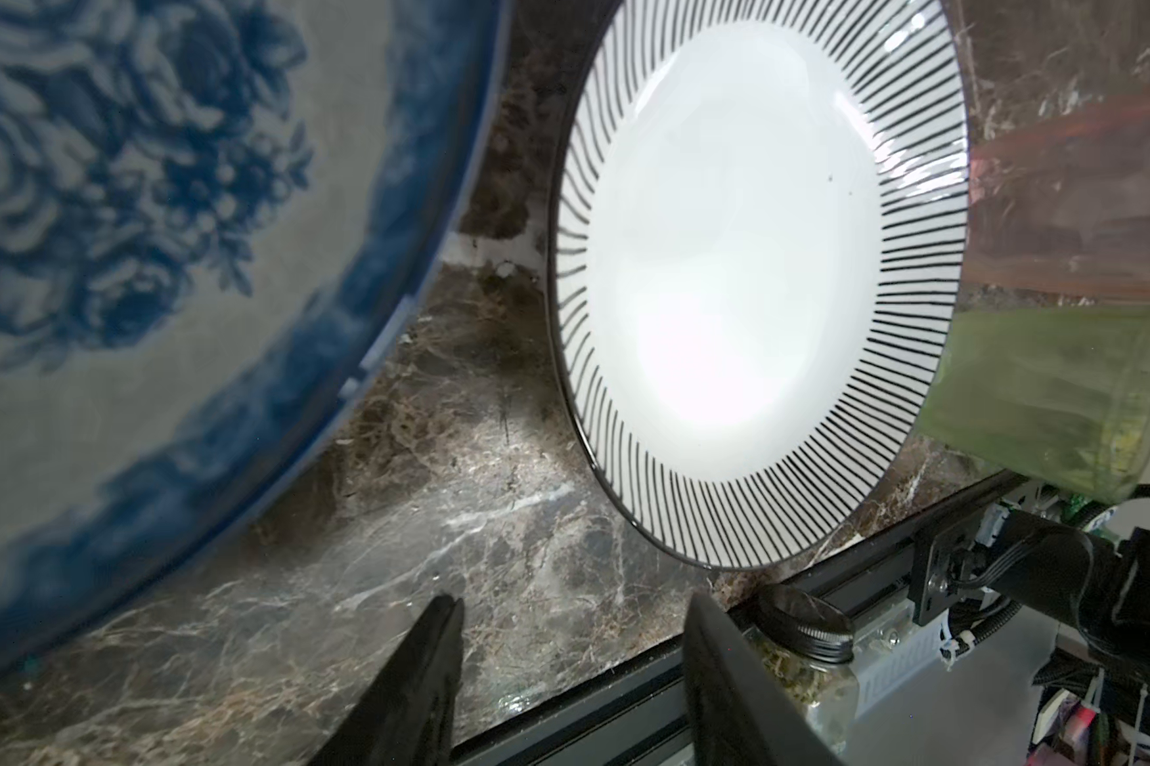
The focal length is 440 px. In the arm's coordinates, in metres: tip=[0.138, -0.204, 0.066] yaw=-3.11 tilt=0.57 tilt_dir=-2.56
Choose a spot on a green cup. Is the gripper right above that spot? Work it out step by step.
Green cup: pixel (1054, 384)
Where the gripper would land: (474, 505)
Gap right in the image ≈ 0.243 m
Gap up in the image ≈ 0.026 m
Image right, in the arm's axes = (cos(yaw), sin(yaw)) = (cos(-3.11), sin(-3.11)) = (-1.000, -0.032)
Image up, in the arm's axes = (-sin(yaw), cos(yaw)) = (0.032, -1.000)
Move = gap right × image right + gap up × image up = 0.243 × (-1.000, -0.032) + 0.026 × (0.032, -1.000) = (-0.242, -0.034) m
Goal = tip + move = (0.138, -0.204) + (-0.242, -0.034) = (-0.104, -0.238) m
Length of the move = √((-0.242)² + (-0.034)²) = 0.244 m
Lined up (within 0.02 m)? 0.244 ≥ 0.02, so no
